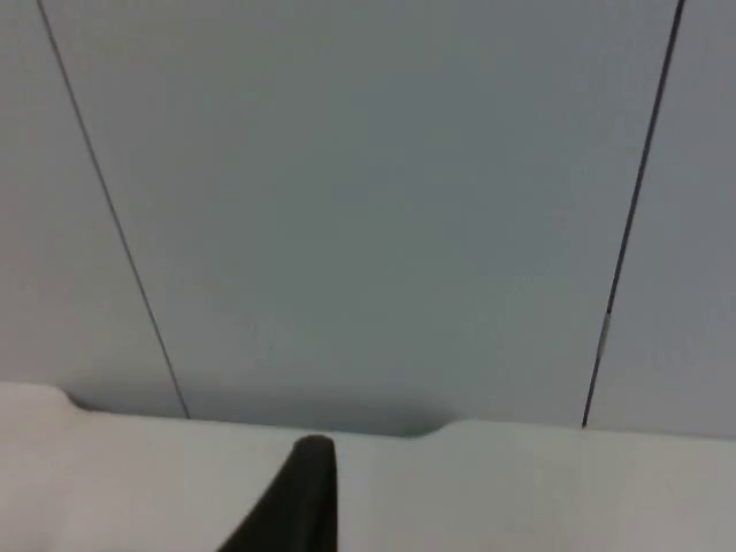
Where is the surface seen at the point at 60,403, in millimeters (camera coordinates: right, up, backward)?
(-318, -111, -733)

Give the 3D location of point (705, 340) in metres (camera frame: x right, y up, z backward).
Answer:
(0.266, -0.035, -0.556)

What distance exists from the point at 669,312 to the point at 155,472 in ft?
1.54

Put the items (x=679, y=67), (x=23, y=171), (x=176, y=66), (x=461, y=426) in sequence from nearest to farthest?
(x=679, y=67) < (x=176, y=66) < (x=23, y=171) < (x=461, y=426)

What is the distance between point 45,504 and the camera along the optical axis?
640mm

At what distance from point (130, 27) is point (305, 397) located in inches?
14.64

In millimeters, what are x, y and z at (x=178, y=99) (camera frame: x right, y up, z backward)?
(-132, 138, -495)

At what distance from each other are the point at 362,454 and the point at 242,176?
0.933ft

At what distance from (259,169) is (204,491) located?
0.30m

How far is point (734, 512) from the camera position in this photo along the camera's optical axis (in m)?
0.58

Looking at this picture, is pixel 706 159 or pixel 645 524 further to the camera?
pixel 645 524

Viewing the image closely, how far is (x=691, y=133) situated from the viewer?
0.44m

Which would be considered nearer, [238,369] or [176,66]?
[176,66]

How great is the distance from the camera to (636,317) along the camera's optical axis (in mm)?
551

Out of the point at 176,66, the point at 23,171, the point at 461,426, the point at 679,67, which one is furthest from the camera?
the point at 461,426

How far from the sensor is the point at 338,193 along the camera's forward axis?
522 mm

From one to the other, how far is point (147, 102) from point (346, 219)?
0.539ft

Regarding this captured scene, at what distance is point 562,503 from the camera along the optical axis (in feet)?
1.98

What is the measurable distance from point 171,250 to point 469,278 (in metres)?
0.25

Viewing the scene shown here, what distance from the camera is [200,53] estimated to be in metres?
0.47

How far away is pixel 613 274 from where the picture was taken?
52.4cm

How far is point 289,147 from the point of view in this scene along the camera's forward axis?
1.652 feet

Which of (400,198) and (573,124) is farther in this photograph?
(400,198)
